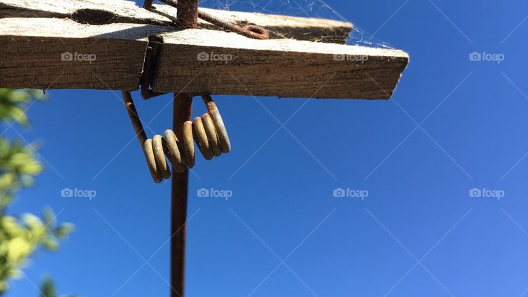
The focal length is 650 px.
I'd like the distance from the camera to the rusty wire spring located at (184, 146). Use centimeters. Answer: 11.0 cm
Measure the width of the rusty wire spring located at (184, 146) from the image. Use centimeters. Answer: 1.5 cm
